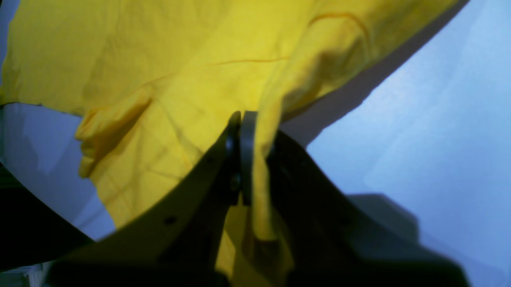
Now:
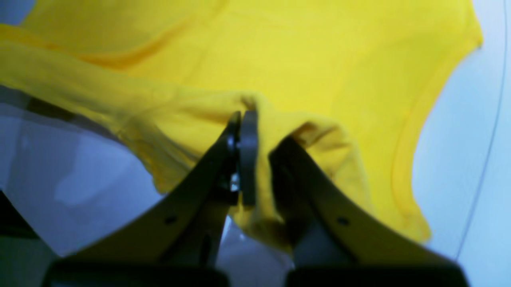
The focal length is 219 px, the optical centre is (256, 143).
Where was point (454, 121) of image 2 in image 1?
out of view
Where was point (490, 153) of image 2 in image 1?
out of view
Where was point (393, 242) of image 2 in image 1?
on the gripper
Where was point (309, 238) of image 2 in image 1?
on the gripper
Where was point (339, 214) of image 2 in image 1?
on the gripper
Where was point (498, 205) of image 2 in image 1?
out of view
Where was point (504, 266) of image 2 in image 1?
out of view
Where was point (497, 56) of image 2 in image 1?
out of view
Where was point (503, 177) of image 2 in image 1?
out of view
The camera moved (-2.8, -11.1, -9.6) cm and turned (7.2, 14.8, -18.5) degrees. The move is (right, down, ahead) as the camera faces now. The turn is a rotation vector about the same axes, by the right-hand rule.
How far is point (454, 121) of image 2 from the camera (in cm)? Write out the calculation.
Match in image 1: out of view, so can't triangulate
Depth by eye ~ 21.6 cm
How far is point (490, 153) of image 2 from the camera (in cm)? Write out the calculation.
Match in image 1: out of view, so can't triangulate
Depth by eye ~ 20.4 cm
